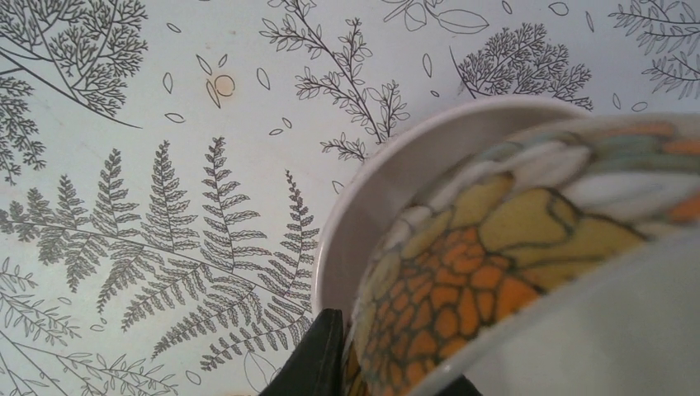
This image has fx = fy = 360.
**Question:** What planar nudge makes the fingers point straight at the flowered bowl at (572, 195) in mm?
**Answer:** right by 34 and up by 48

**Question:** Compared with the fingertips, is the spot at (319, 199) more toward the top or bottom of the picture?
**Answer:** top

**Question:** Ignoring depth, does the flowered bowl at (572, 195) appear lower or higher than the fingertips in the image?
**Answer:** higher

